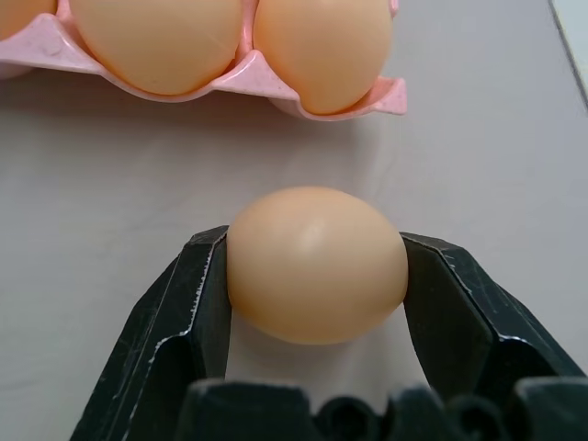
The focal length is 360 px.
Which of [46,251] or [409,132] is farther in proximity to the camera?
[409,132]

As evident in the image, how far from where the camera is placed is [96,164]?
10.3cm

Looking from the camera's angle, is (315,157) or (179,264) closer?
(179,264)

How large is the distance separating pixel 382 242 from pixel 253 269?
0.031 meters

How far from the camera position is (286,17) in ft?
0.299

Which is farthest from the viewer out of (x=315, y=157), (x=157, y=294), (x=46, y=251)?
(x=315, y=157)

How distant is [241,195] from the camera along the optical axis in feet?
0.374

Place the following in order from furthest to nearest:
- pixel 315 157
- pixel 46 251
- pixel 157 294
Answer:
pixel 315 157 > pixel 46 251 > pixel 157 294

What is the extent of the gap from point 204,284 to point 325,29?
68mm

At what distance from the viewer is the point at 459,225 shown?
0.135 m

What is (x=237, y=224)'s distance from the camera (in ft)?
0.301

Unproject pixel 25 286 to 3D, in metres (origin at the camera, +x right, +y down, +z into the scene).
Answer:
(-0.066, 0.017, 0.089)

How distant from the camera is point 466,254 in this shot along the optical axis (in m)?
0.078

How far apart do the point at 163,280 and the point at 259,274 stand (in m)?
0.020

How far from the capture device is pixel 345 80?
0.097 m

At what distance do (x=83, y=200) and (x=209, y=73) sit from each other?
1.95 inches

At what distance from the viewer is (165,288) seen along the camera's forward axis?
0.231 feet

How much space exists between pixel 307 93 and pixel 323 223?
39 mm

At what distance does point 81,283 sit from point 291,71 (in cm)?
7.8

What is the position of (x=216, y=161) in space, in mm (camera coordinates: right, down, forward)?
(-23, -19, 115)

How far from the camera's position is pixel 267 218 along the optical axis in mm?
86

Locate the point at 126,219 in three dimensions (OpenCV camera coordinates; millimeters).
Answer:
(-46, 0, 101)

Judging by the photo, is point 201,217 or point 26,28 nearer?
point 26,28
